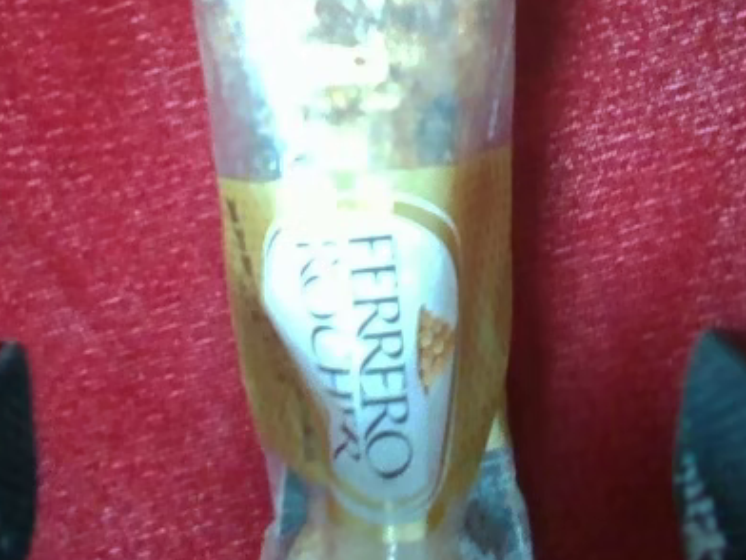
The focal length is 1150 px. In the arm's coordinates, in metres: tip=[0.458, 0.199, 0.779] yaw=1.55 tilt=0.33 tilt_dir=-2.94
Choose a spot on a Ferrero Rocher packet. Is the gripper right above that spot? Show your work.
Ferrero Rocher packet: at (364, 206)
Where the gripper would land: (353, 381)
Error right in the image ≈ 0.002 m
Error up in the image ≈ 0.021 m
Image right, in the arm's axes = (cos(yaw), sin(yaw)) = (cos(1.55), sin(1.55)) = (0.021, 1.000)
Image up, in the arm's axes = (-sin(yaw), cos(yaw)) = (-1.000, 0.021)
Move = error right × image right + error up × image up = 0.002 × (0.021, 1.000) + 0.021 × (-1.000, 0.021) = (-0.021, 0.002) m
Goal = tip + move = (0.458, 0.199) + (-0.021, 0.002) = (0.437, 0.201) m
Distance to move = √((-0.021)² + 0.002²) = 0.021 m
Lined up (within 0.02 m)? 0.021 ≥ 0.02, so no
